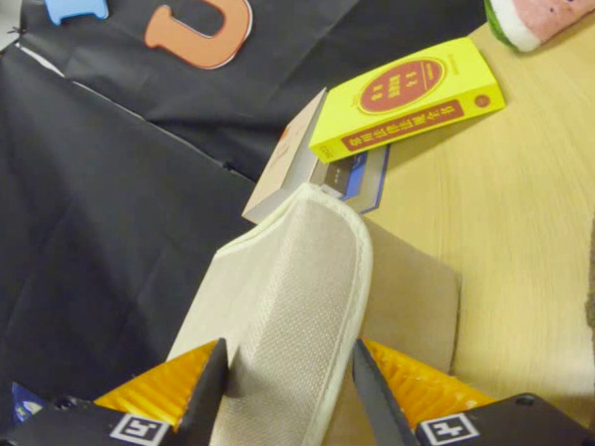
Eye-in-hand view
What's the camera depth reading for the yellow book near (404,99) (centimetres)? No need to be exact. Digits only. 35
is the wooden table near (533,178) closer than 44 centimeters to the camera Yes
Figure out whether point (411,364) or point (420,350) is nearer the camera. point (411,364)
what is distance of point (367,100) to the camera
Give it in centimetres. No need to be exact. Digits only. 41
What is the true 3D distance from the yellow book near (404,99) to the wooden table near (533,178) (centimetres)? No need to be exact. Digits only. 20
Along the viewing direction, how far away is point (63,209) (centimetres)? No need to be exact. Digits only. 84
